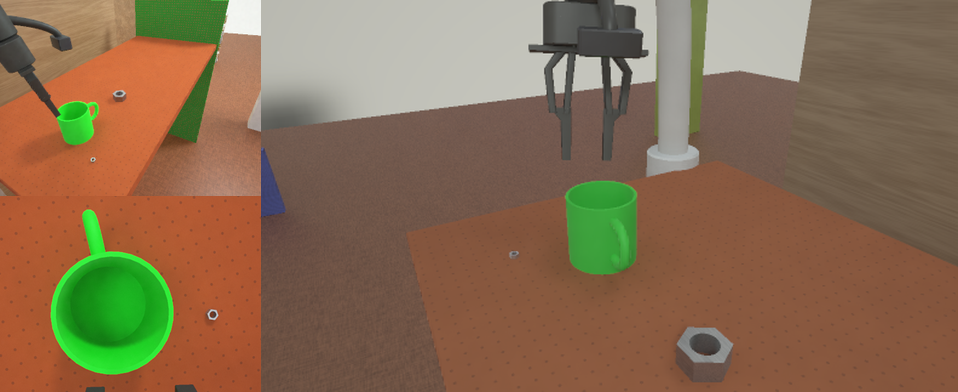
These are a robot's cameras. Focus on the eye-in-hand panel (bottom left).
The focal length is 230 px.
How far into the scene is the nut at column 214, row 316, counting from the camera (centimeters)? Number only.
22.9

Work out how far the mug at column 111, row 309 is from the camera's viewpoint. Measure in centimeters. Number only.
21.3

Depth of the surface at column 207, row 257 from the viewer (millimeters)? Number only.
229

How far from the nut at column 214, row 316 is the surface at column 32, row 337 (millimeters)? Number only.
175

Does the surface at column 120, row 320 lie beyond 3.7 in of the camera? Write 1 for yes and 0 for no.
1

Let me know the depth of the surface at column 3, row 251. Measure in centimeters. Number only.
20.2

